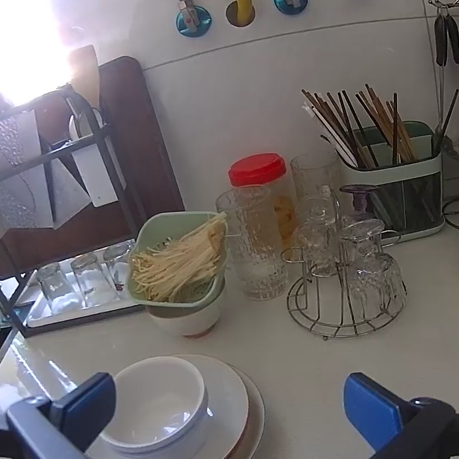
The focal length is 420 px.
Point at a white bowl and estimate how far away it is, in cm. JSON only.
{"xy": [178, 320], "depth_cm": 53.2}
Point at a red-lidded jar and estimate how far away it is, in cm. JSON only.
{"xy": [266, 169], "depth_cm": 61.6}
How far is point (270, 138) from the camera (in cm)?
67.3
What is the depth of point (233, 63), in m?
0.607
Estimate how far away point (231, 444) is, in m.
0.365
